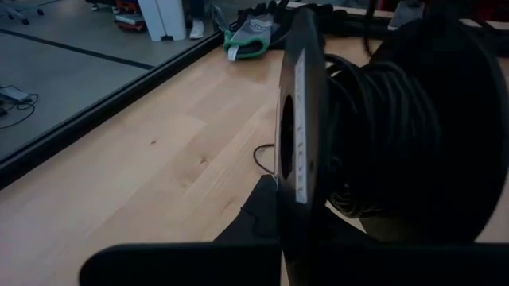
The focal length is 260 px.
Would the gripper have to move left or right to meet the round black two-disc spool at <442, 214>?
right

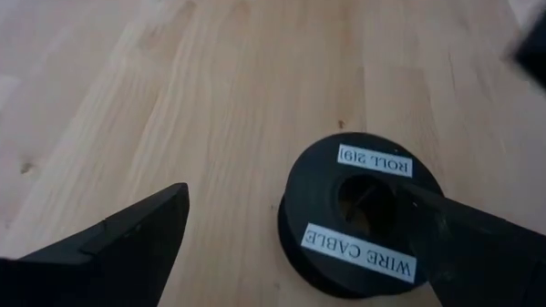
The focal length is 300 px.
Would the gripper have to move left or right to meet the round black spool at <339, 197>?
right

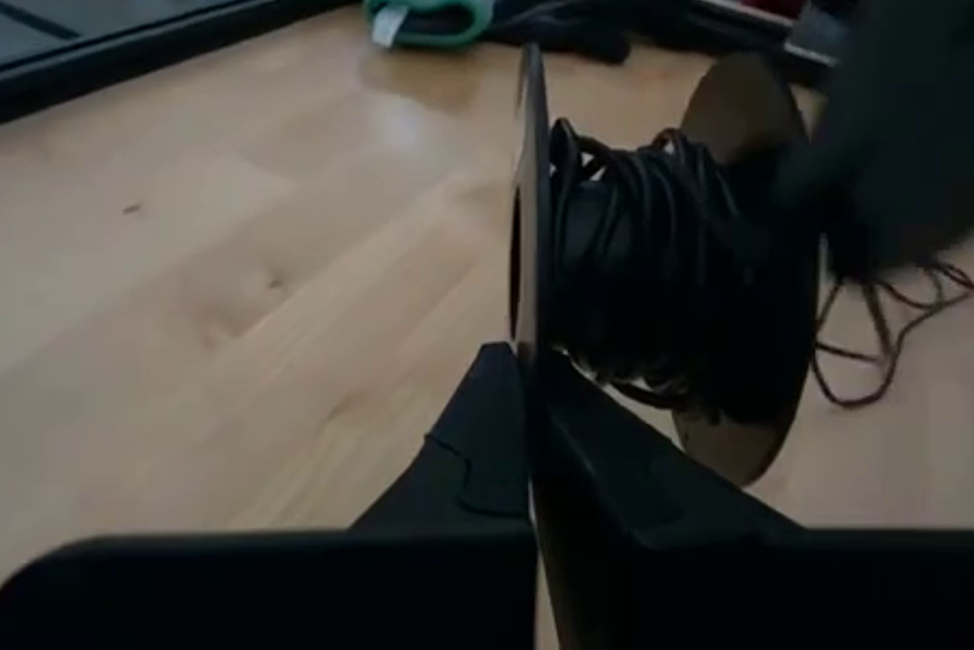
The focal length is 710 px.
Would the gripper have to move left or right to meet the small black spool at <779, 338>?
right

